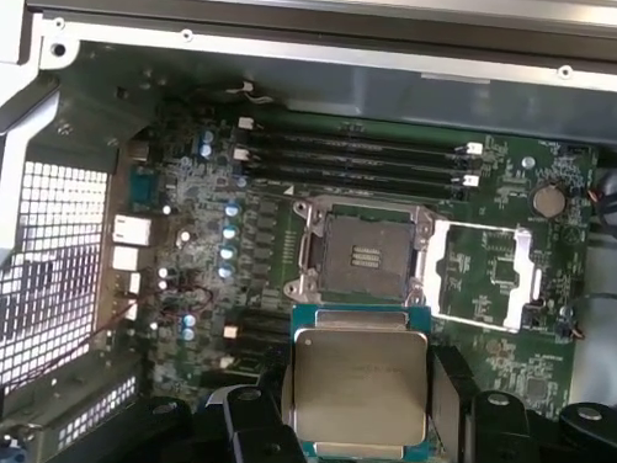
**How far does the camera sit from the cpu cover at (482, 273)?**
The camera is 31.8 cm from the cpu cover at (482, 273).

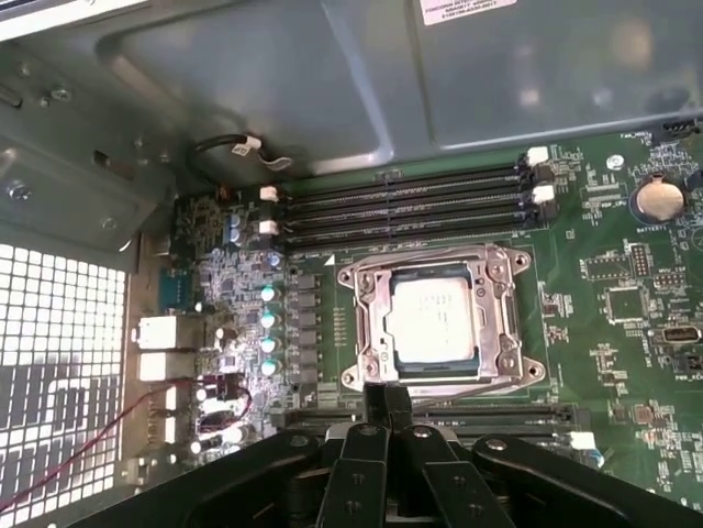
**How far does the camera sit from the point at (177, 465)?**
The camera is 24.3 cm from the point at (177, 465).

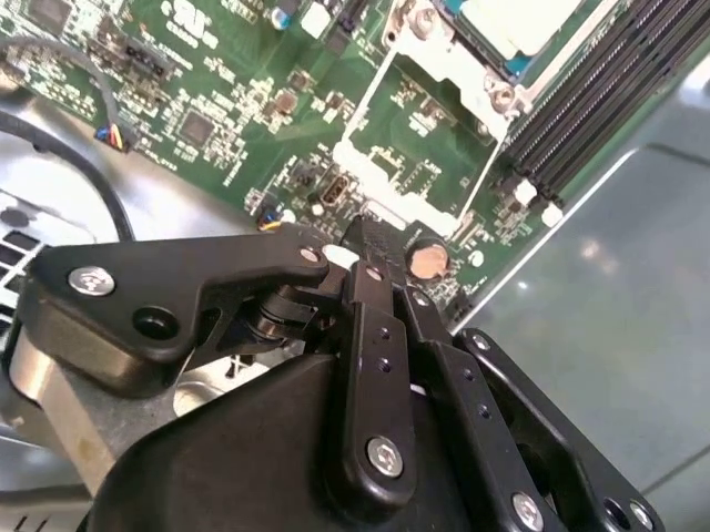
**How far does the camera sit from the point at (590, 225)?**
The camera is 20.4 cm from the point at (590, 225).

